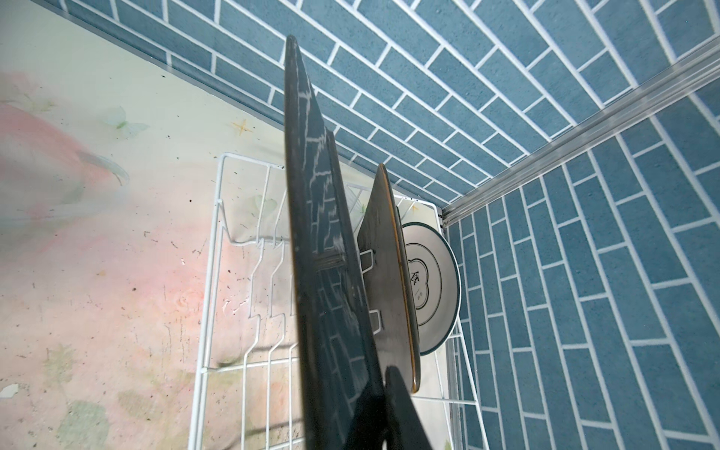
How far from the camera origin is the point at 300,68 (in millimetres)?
86

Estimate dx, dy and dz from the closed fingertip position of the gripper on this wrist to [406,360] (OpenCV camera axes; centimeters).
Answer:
(3.6, 5.0, 12.4)

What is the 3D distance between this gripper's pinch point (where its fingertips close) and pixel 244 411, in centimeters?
28.5

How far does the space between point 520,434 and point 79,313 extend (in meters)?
0.616

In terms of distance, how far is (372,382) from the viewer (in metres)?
0.069

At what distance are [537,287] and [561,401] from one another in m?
0.168

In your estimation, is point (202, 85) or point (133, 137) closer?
point (133, 137)

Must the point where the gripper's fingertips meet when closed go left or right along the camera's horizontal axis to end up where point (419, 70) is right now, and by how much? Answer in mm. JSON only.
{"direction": "right", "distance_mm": 84}

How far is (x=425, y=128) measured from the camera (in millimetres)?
484

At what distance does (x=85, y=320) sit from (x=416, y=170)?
1.831 feet

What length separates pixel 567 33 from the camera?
0.342 metres

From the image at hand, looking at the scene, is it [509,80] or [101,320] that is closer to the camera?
[101,320]

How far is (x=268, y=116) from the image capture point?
0.484 meters

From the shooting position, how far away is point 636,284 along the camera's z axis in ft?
1.161

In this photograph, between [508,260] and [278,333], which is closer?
[278,333]

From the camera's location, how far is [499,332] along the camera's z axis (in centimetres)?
50.0

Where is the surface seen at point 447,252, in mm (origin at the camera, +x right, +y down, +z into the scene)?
(107, 21, 335)

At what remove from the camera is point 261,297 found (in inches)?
13.98

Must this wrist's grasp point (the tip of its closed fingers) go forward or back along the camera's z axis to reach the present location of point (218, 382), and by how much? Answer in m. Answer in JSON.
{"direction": "forward", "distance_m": 0.203}

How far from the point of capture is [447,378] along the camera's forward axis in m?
0.475

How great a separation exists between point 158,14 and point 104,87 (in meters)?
0.122

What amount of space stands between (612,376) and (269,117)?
2.191ft

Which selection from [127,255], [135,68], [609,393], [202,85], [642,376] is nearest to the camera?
[127,255]

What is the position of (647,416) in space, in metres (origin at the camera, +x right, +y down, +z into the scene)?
(0.346, 0.208, 0.311)

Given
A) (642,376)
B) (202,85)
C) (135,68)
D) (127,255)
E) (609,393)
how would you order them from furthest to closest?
(202,85), (135,68), (609,393), (642,376), (127,255)

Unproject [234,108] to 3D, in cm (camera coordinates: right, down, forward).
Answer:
(-22.6, -20.5, 43.5)

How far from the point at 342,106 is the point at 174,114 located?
0.850 feet
